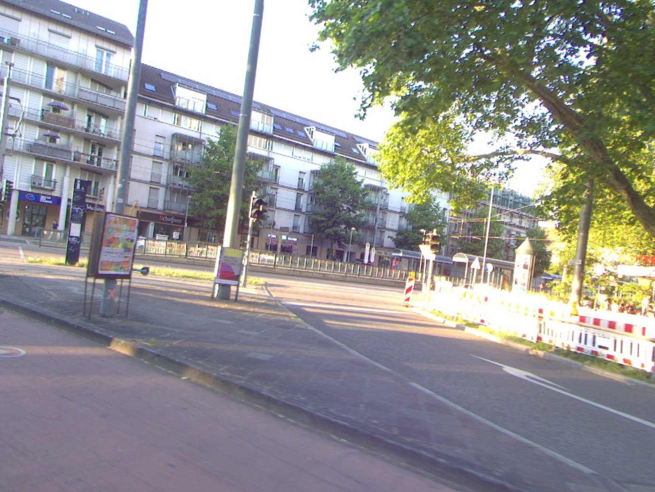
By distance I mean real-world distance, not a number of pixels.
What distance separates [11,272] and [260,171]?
41539mm

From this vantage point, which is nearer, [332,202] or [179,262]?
[179,262]

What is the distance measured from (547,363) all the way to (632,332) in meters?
1.89

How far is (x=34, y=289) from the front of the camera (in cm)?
873

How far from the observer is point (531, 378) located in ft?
25.7

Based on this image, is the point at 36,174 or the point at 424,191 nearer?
the point at 424,191

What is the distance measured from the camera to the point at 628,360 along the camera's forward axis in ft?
32.5

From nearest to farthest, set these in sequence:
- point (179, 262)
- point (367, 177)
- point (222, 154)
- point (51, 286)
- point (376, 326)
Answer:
point (51, 286) → point (376, 326) → point (179, 262) → point (222, 154) → point (367, 177)

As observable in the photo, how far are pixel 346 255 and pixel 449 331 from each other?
53.2 m

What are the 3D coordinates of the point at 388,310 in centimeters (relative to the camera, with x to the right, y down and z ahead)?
(225, 228, 1686)

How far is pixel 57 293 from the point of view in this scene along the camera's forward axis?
8505 mm

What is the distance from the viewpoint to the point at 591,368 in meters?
9.66

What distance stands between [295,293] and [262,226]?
36074 millimetres

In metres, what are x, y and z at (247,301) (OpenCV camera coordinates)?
(-2.08, 1.40, 12.17)

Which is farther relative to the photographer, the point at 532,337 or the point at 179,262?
the point at 179,262

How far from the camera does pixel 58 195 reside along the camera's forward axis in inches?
1724

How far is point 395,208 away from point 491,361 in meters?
63.4

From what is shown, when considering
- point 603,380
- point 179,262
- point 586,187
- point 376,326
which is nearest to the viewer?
point 603,380

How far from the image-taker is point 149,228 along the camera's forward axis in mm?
51690

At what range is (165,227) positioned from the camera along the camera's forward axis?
52.9 meters

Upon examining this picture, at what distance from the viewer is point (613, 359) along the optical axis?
1026 cm

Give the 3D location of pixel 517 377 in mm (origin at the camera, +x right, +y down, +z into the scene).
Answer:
(3205, 2129, 7642)

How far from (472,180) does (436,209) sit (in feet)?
154
